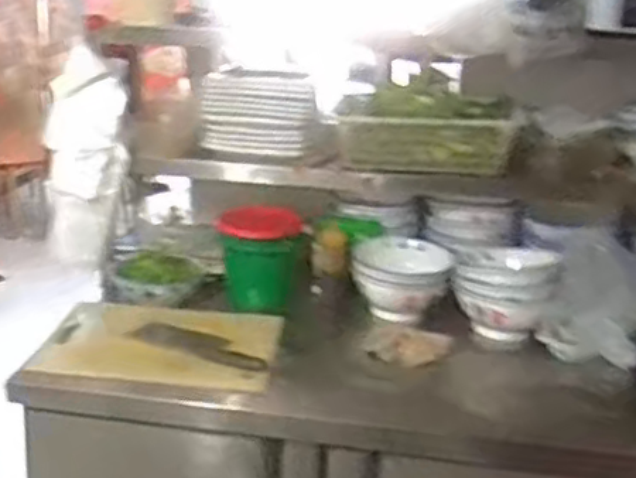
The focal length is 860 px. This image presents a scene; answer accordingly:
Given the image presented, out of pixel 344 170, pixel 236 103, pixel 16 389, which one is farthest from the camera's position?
pixel 236 103

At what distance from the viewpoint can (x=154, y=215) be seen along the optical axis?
2172 millimetres

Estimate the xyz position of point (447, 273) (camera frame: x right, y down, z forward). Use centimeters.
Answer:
(26.0, 7.0, 179.8)

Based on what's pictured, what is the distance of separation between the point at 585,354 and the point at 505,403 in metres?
0.183

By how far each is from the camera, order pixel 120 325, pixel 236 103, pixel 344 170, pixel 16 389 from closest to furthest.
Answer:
1. pixel 16 389
2. pixel 120 325
3. pixel 344 170
4. pixel 236 103

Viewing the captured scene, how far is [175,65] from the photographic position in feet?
7.223

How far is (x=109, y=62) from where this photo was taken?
5.839ft

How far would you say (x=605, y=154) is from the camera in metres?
1.924

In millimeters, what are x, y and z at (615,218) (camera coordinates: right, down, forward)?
(639, -45, 1952)

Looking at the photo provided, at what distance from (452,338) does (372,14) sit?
2.399 feet

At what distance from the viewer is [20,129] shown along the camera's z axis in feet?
7.556

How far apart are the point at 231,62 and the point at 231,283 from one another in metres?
0.611

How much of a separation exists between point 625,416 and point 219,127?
1.078 m

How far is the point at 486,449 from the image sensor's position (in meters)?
1.578

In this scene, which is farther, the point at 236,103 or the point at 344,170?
the point at 236,103

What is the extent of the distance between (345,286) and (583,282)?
487mm

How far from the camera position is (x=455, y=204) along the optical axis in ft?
6.482

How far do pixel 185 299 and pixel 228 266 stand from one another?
12.1cm

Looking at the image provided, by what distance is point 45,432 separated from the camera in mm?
2025

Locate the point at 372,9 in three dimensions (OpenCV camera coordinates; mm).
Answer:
(119, -512, 1940)

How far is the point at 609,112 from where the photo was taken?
189.1cm

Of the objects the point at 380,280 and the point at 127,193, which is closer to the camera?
the point at 380,280
